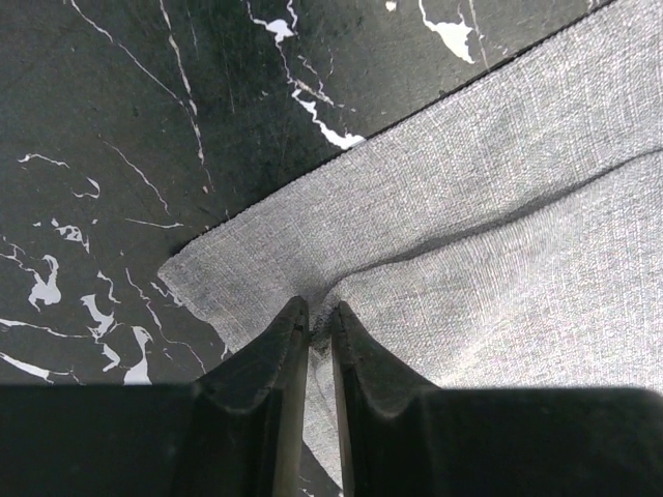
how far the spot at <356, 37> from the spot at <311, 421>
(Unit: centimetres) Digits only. 14.4
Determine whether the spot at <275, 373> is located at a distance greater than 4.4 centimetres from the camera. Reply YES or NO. YES
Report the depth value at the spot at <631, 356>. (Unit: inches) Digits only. 6.9
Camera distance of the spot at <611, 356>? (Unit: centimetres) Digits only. 17.4
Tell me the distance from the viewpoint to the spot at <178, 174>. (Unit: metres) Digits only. 0.130
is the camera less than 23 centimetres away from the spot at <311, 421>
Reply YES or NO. YES
